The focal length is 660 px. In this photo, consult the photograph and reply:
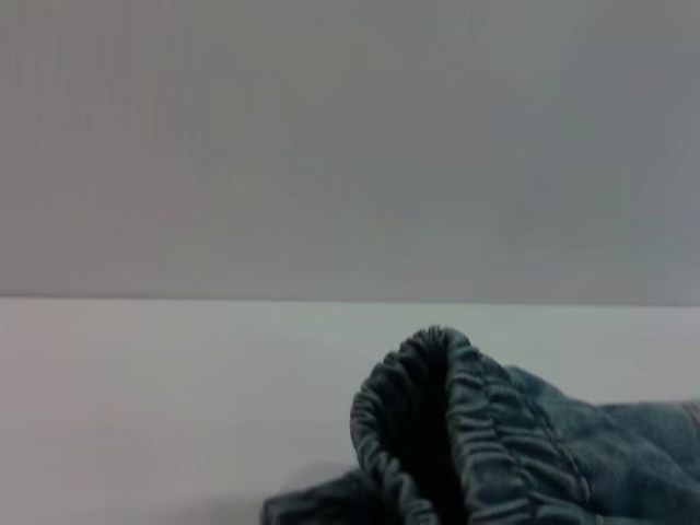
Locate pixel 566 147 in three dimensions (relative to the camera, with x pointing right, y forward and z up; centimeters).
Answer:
(15.3, 45.7, 8.1)

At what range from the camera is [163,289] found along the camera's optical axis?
1.323 feet

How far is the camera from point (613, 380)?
0.454 metres

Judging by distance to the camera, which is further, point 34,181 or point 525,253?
point 525,253

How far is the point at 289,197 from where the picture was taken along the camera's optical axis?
15.63 inches

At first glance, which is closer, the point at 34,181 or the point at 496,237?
the point at 34,181

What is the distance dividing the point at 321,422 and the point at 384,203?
15.2 centimetres

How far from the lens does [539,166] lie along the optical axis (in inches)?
17.98

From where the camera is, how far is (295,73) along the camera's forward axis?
36.0 cm

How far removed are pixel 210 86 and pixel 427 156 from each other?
142mm

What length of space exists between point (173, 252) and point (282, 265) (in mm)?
69

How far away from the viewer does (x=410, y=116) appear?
1.308ft

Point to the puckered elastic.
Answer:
[459,439]

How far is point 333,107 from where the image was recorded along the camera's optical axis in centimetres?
37.7

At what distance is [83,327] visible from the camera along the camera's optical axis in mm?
367

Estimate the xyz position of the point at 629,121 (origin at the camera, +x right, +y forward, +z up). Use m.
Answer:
(0.200, 0.467, 0.100)

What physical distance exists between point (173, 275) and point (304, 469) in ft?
0.508
